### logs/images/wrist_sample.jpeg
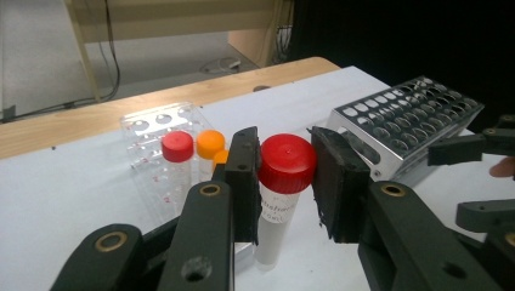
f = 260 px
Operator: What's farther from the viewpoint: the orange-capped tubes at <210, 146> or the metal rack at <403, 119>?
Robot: The metal rack
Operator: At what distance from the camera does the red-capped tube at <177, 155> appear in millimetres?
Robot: About 171 mm
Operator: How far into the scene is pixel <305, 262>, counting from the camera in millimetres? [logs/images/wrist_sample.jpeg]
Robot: About 256 mm
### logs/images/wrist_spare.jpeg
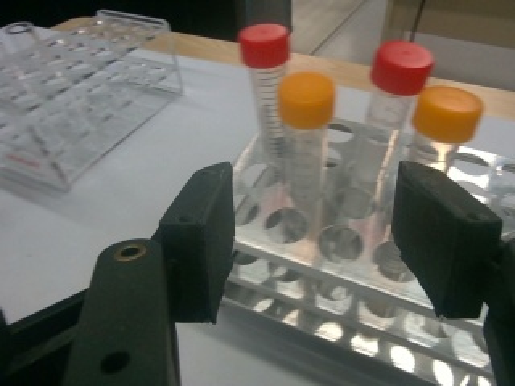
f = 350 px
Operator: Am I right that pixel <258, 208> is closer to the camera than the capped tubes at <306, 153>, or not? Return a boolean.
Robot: False
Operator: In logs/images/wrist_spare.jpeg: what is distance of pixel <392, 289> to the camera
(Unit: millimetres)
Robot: About 122 mm
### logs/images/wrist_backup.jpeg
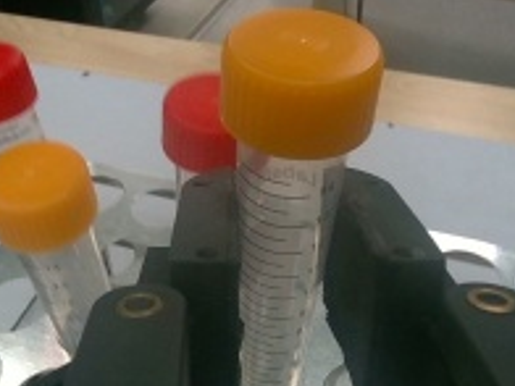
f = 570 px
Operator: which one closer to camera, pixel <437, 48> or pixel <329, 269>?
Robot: Pixel <329, 269>
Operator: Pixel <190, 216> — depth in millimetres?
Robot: About 85 mm
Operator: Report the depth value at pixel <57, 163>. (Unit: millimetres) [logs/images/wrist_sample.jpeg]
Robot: About 302 mm
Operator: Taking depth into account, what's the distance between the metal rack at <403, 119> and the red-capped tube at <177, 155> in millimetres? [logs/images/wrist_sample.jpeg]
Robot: About 292 mm
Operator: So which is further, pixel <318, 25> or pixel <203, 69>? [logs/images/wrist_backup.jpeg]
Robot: Pixel <203, 69>
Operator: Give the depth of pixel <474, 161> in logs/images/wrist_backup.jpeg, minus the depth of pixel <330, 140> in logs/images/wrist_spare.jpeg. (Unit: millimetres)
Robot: 134 mm
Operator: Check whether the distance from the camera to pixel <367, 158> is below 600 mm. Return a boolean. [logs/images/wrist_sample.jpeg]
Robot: True
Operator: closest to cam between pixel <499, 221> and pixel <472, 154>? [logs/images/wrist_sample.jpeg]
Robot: Pixel <499, 221>
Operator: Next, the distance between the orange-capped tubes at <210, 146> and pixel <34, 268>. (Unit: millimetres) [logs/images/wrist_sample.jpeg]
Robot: About 189 mm
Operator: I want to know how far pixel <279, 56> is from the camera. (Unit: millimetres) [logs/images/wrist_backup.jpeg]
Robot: About 67 mm
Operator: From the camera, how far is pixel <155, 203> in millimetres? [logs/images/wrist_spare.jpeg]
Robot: About 266 mm
